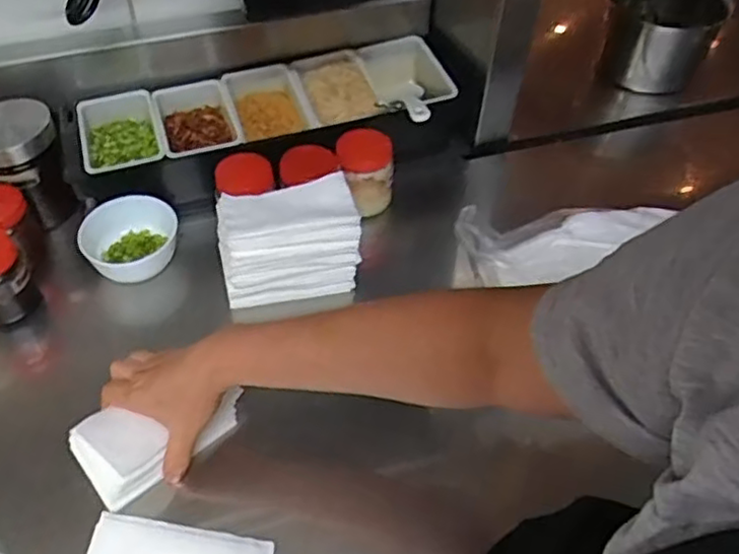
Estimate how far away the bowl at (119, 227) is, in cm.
75.8
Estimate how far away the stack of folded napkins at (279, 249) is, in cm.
70.0
